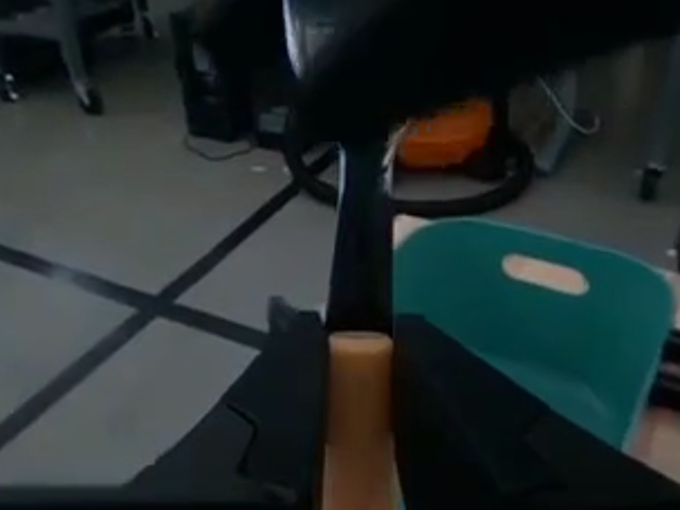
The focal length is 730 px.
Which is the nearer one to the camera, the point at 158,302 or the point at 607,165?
the point at 158,302

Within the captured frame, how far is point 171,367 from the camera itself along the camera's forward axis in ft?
6.146

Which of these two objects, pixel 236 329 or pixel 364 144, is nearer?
pixel 364 144

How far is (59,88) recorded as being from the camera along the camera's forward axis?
3679 millimetres

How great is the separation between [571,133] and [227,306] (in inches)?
64.53

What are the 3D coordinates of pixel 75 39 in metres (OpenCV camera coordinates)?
(-1.245, -1.011, 3.309)

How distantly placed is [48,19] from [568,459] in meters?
3.818

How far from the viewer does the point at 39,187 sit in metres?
2.758

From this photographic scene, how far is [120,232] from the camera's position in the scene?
2.457 meters

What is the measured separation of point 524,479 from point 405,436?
0.032 m

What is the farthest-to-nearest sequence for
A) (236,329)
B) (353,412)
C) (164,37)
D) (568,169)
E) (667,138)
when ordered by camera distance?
1. (164,37)
2. (568,169)
3. (667,138)
4. (236,329)
5. (353,412)

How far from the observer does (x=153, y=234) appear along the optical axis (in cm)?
243.4

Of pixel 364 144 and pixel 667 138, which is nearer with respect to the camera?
pixel 364 144

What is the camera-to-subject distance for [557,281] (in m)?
0.557

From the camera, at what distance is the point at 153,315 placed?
2054 millimetres

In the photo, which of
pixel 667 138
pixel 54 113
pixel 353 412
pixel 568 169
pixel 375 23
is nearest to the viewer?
pixel 375 23

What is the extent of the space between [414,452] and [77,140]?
3.316 metres

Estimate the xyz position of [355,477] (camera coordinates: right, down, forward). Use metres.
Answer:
(0.002, 0.032, 0.106)

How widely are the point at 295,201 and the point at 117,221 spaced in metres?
0.632

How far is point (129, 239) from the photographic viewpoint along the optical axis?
242.6cm

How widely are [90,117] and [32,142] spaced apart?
12.38 inches

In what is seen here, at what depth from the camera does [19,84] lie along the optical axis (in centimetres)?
367.4

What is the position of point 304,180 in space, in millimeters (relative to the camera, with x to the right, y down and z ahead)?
(-137, -276, 2691)
